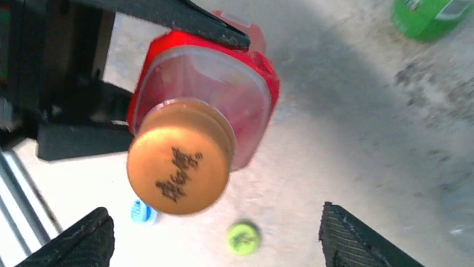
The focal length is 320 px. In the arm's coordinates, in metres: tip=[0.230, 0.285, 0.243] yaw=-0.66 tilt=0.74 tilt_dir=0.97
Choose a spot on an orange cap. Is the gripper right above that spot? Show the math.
Orange cap: pixel (182, 148)
Where the gripper would land: (232, 205)
Offset right in the picture ≈ -0.008 m
Offset up in the picture ≈ 0.019 m
Picture right, in the arm's axes = (cos(yaw), sin(yaw)) = (cos(-0.66), sin(-0.66)) = (0.790, -0.613)
Picture up, in the arm's axes = (-sin(yaw), cos(yaw)) = (0.613, 0.790)
Move = offset right · picture right + offset up · picture up = -0.008 · (0.790, -0.613) + 0.019 · (0.613, 0.790) = (0.005, 0.020) m
Goal = tip + move = (0.230, 0.285) + (0.005, 0.020) = (0.235, 0.305) m
Length of the move = √(0.005² + 0.020²) = 0.021 m
Lined up (within 0.02 m)? 0.021 ≥ 0.02, so no
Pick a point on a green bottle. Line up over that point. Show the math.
Green bottle: pixel (435, 2)
Where the gripper would land: (232, 205)
Offset right in the picture ≈ 0.193 m
Offset up in the picture ≈ 0.179 m
Picture right, in the arm's axes = (cos(yaw), sin(yaw)) = (cos(-0.66), sin(-0.66)) = (0.790, -0.613)
Picture up, in the arm's axes = (-sin(yaw), cos(yaw)) = (0.613, 0.790)
Move = offset right · picture right + offset up · picture up = 0.193 · (0.790, -0.613) + 0.179 · (0.613, 0.790) = (0.262, 0.023) m
Goal = tip + move = (0.230, 0.285) + (0.262, 0.023) = (0.492, 0.308) m
Length of the move = √(0.262² + 0.023²) = 0.263 m
Lined up before the move (within 0.02 m)? 0.263 ≥ 0.02, so no
